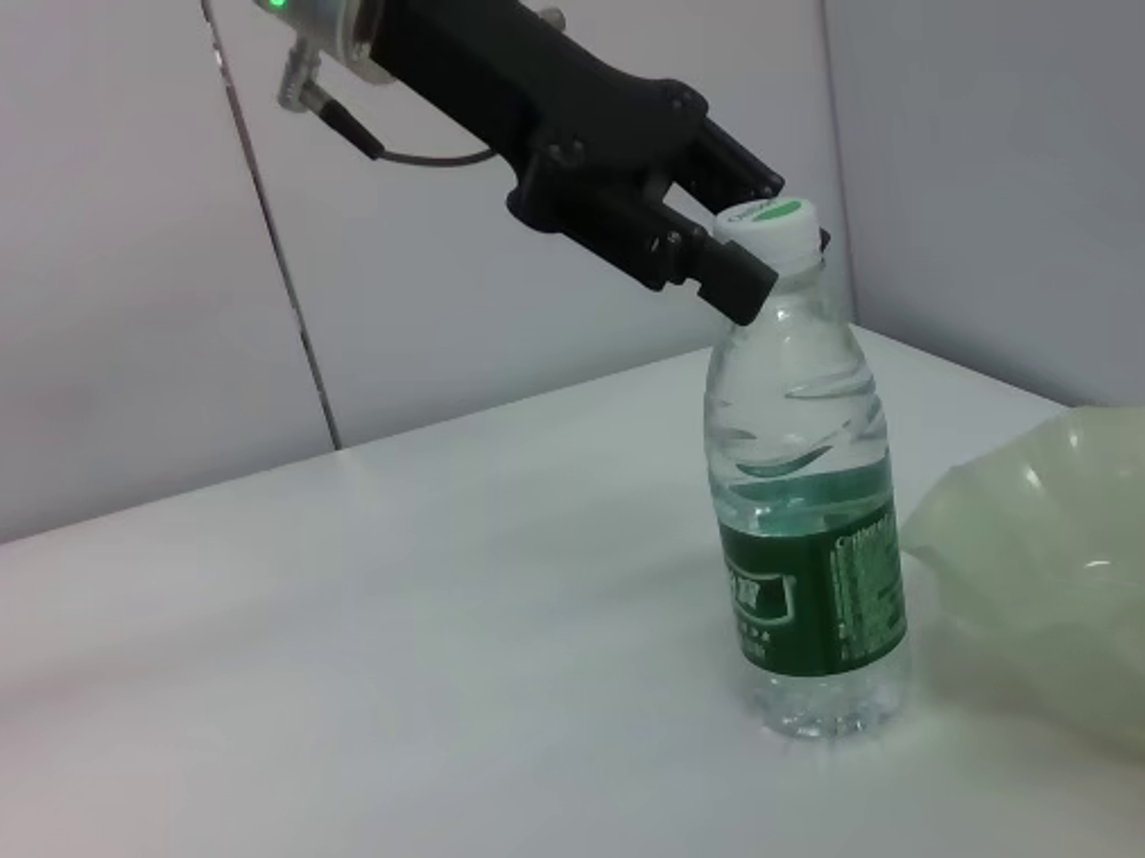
What's smaller in real life, the bottle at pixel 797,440 or the white cap at pixel 777,227? the white cap
To bring the pale green fruit plate at pixel 1053,537 to the white cap at pixel 777,227, should the robot move it toward the left or the right side of the image? left
What horizontal direction, left or right, takes the bottle to the pale green fruit plate at pixel 1053,537 in this picture? right
In the image, to move the bottle to the white cap at pixel 777,227, is the direction down or up? up
